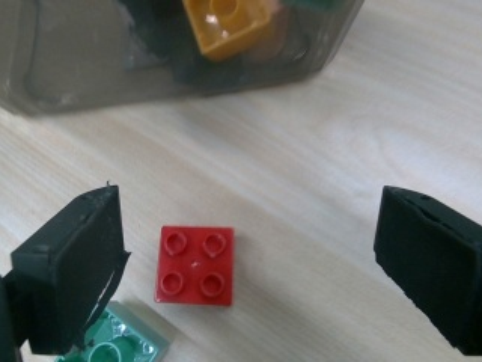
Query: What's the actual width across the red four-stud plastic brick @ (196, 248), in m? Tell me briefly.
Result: Around 0.030 m, I'd say.
